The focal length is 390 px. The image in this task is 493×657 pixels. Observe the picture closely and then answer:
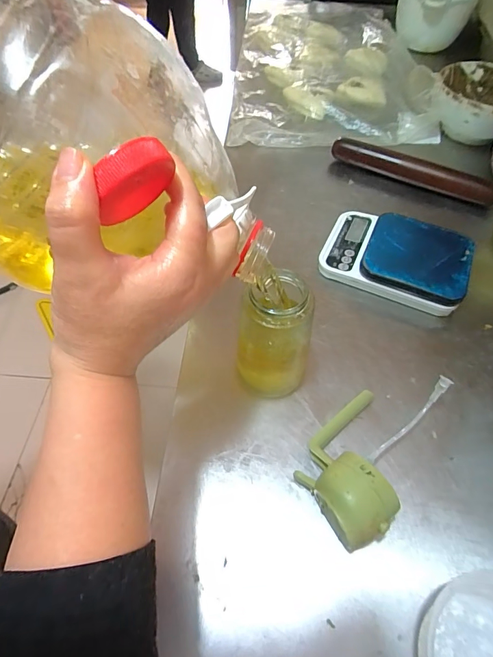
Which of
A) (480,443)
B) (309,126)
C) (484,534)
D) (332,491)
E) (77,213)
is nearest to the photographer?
(77,213)

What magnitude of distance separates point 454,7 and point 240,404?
3.419ft

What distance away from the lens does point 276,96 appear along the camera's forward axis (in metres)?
0.799

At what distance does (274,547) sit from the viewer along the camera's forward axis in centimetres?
34.2

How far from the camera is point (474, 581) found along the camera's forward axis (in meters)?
0.294

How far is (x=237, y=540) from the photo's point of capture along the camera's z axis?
34.5 centimetres

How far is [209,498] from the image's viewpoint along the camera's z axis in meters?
0.366

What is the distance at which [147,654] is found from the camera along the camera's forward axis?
194 millimetres

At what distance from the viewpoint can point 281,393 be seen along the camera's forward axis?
421 mm

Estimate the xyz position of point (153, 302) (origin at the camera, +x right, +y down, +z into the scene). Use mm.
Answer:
(-47, -13, 196)

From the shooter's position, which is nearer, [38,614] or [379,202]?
[38,614]

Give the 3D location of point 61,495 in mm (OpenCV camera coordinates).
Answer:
(-92, 82, 190)

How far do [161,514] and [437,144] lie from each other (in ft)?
2.572

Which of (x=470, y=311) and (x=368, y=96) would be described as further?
(x=368, y=96)

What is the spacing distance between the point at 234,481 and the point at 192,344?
16.4cm

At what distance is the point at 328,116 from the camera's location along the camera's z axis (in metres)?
0.753

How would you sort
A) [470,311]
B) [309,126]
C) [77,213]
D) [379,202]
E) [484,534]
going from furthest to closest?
[309,126], [379,202], [470,311], [484,534], [77,213]

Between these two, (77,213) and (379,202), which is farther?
(379,202)

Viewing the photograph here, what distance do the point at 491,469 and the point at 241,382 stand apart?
268 mm

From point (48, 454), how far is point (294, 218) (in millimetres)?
496

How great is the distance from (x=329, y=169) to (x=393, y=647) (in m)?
0.657

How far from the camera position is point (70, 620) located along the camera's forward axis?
0.176 meters

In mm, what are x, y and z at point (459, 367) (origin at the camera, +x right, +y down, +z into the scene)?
(249, 46, 451)
